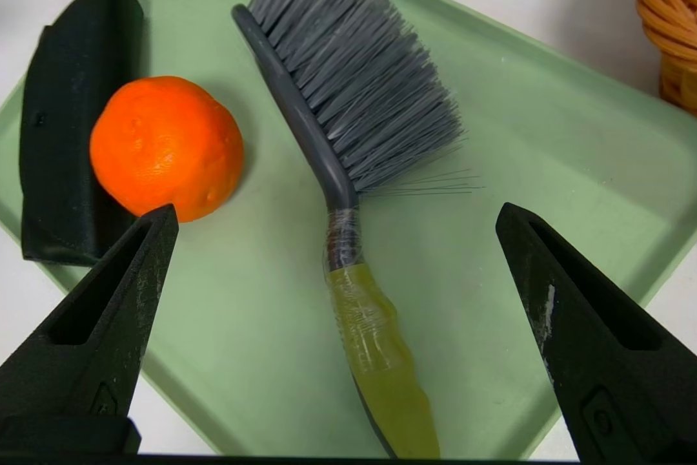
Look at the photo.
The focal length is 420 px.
Planning a pinch grasp on the fruit: how wide is it in mm? Reply in plain English.
Close to 73 millimetres.

what depth is the fruit at
Report lengths in mm. Reply in plain English.
It's 187 millimetres away.

What is the Euclidean distance between the fruit at (x=166, y=145) and the brush handle at (x=373, y=323) in mm? Reply in plain English.
I'd say 123 millimetres.

